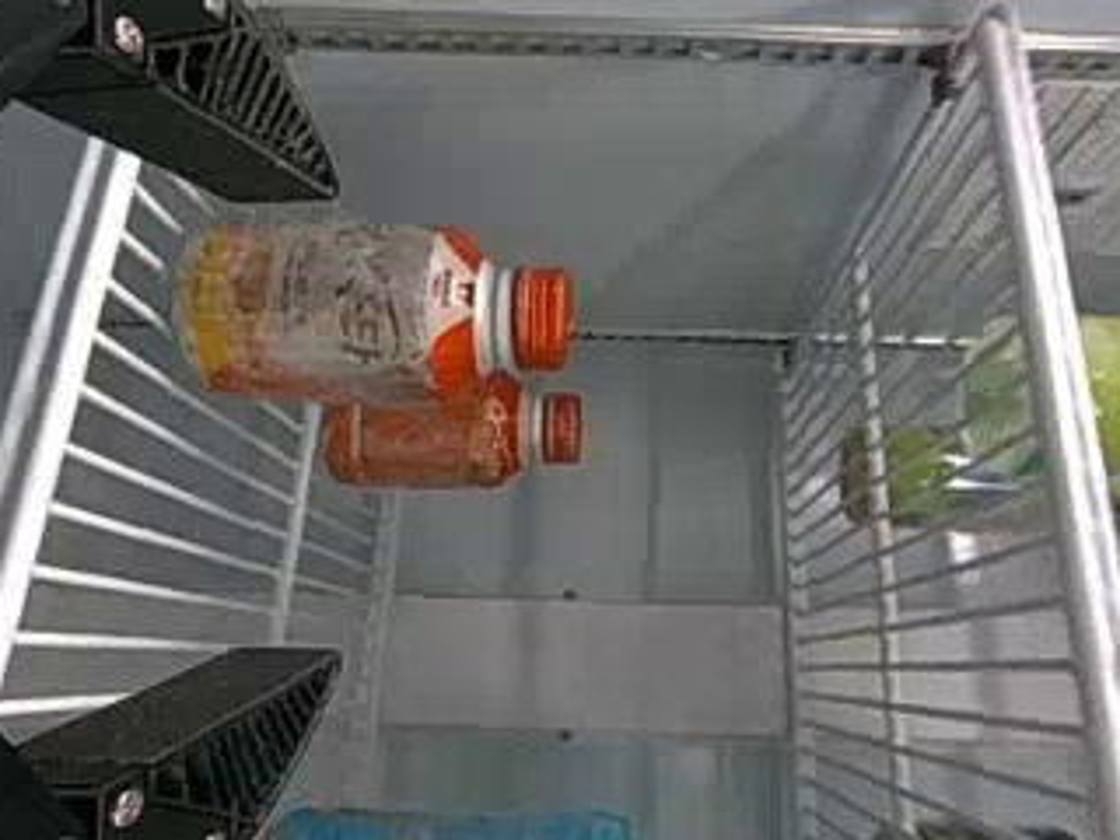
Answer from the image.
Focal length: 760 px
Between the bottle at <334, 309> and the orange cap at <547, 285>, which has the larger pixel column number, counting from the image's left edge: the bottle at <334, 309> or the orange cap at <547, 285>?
the orange cap

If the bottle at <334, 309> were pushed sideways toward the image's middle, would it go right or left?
right

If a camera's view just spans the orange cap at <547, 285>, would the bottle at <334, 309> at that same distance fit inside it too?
no

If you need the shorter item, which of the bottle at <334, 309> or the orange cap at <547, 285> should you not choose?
the bottle

